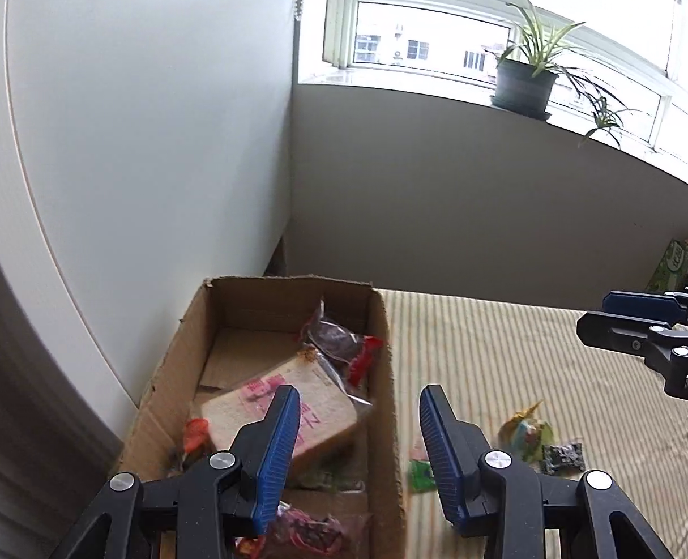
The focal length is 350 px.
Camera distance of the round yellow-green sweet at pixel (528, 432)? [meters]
0.238 meters

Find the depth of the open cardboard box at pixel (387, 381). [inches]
9.4 inches

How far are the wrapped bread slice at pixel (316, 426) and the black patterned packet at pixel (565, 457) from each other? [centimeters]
21.7 centimeters

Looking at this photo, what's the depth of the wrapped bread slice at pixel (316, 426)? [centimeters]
22.1 centimeters

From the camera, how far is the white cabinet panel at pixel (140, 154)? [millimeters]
230 millimeters

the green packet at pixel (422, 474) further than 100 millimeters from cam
Yes

